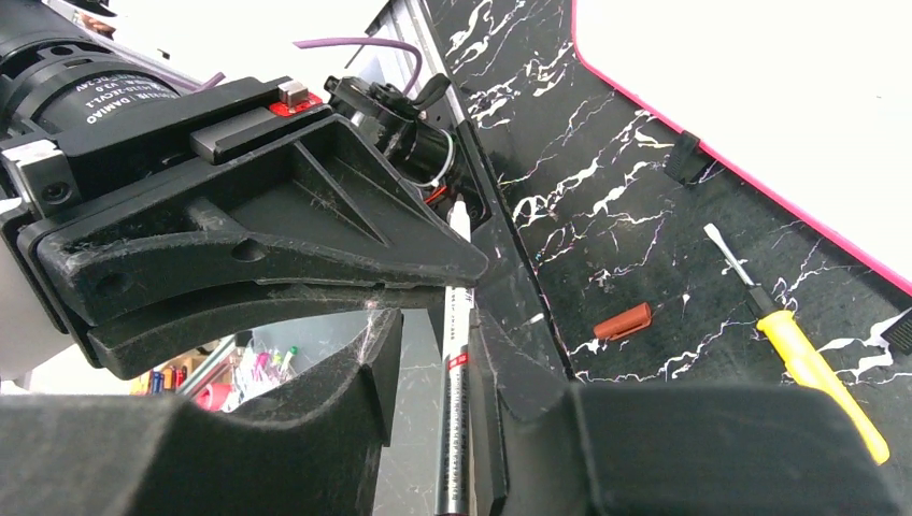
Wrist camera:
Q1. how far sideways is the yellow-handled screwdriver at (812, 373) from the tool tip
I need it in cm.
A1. right: 19.6 cm

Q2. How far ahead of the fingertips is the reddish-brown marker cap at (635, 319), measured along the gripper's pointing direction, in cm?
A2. 9.2 cm

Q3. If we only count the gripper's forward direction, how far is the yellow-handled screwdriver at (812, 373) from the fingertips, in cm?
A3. 2.6 cm

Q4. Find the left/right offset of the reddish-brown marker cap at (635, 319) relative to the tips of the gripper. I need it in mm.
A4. right: 132 mm

